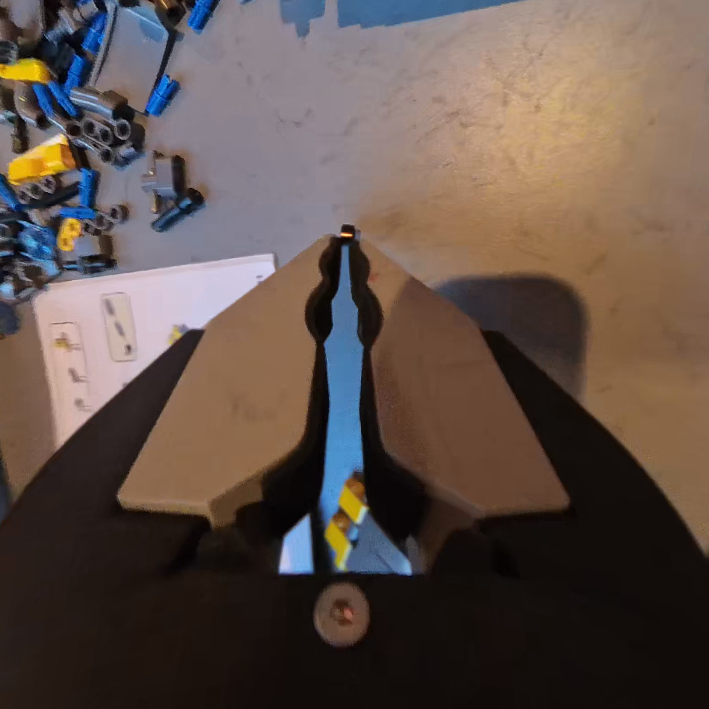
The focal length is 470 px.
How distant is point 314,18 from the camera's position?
14.0 cm

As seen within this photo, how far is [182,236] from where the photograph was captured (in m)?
0.179

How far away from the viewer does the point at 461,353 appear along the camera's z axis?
91 mm

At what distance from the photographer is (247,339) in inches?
3.67

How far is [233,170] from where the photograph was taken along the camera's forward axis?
165 mm

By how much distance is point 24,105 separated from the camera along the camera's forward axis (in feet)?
0.580

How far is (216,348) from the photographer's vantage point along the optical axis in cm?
9.1

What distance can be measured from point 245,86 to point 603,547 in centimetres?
16.5

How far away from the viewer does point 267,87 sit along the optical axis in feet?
0.498

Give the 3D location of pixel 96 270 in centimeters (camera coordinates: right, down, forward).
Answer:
(-10.9, -3.7, 19.2)

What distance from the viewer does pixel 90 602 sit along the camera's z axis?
0.058 m

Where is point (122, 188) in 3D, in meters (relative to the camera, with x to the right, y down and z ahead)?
(-0.095, -0.069, 0.181)

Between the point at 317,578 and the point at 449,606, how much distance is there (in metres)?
0.015

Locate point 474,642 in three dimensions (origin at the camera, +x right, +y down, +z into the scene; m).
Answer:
(0.012, 0.028, 0.053)
